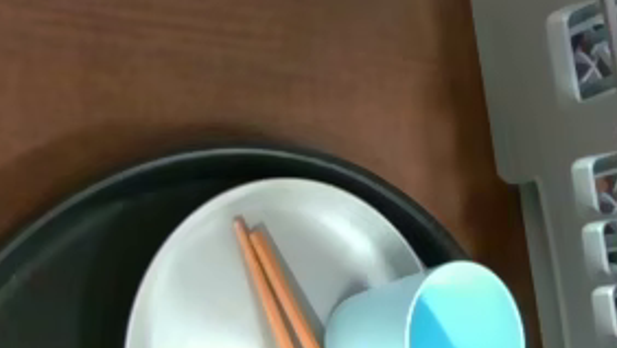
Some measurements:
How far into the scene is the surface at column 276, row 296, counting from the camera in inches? 14.6
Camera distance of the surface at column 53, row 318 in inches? 12.7
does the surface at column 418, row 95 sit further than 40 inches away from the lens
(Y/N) N
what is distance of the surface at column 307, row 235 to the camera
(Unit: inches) 15.5
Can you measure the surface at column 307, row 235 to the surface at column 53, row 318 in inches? 5.5
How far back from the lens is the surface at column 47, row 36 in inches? 14.0
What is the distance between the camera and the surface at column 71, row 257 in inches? 13.0
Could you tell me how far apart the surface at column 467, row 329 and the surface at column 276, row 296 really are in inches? 4.0
